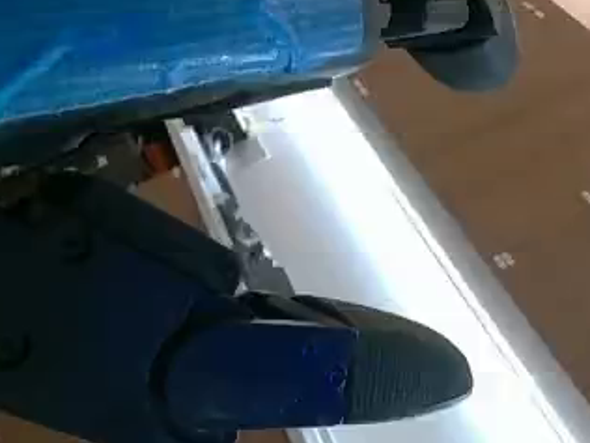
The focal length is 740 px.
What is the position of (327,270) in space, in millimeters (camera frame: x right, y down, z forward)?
(120, 170, 2607)

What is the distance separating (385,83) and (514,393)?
1345 mm

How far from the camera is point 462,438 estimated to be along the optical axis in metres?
2.070

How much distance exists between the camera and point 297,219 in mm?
2796

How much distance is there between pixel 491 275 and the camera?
2.249 metres

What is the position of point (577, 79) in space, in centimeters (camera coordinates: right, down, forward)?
(103.2, -51.8, 256.5)

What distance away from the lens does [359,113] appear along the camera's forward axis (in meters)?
2.887

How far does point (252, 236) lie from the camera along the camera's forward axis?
8.801 feet

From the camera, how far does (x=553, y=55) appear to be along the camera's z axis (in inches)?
105.54

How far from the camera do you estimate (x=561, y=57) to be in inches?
104.72

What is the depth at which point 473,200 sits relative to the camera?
238.7cm

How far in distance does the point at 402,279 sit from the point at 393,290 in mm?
52

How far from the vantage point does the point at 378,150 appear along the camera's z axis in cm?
274.6

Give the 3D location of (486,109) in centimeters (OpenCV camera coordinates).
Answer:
(70.1, -41.0, 261.6)

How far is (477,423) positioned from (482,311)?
0.329m
